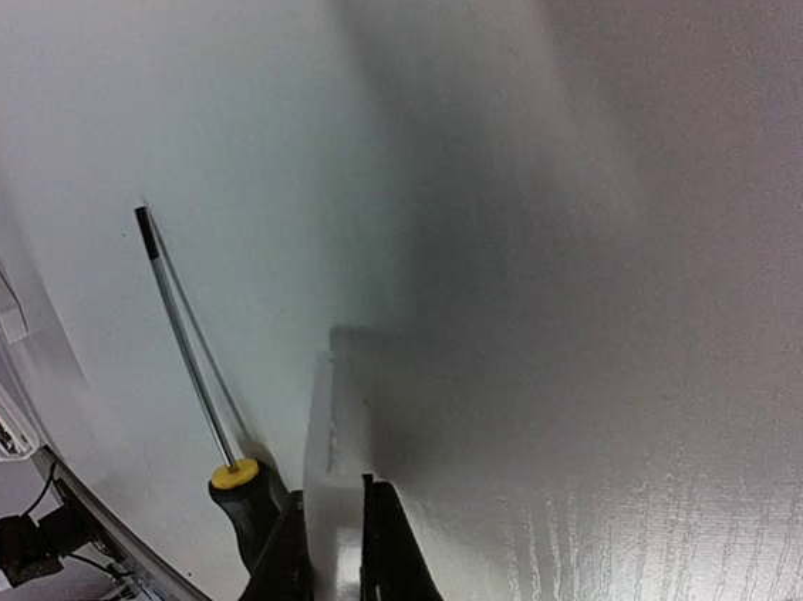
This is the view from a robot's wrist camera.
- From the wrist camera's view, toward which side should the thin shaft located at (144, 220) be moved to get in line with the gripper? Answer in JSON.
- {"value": "right"}
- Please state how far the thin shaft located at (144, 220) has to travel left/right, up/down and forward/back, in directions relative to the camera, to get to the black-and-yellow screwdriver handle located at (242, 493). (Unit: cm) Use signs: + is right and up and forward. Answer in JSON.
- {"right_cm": 2.5, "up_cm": -7.3, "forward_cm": -0.2}
